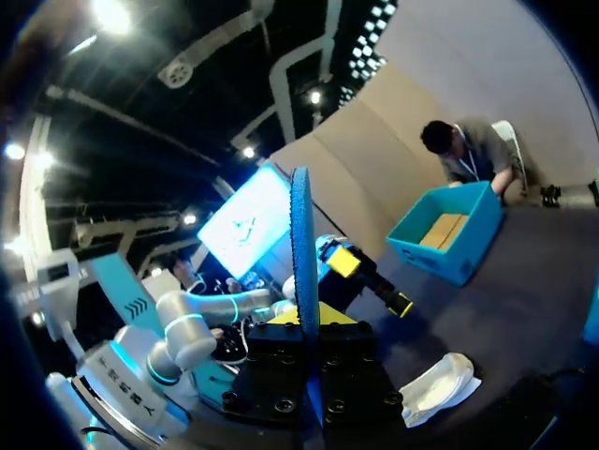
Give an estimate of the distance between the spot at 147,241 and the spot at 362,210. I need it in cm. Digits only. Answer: 573
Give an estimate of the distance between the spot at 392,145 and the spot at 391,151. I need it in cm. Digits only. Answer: 8
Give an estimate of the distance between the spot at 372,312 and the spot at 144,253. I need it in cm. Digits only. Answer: 610
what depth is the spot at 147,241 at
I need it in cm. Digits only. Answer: 420
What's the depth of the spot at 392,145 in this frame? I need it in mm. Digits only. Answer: 2218
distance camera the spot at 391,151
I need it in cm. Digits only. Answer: 223
